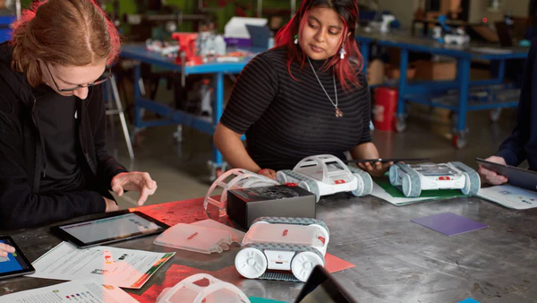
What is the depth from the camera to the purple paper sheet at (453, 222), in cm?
166.6
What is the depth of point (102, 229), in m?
1.564
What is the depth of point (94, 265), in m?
1.361
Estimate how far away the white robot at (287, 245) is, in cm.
128.6
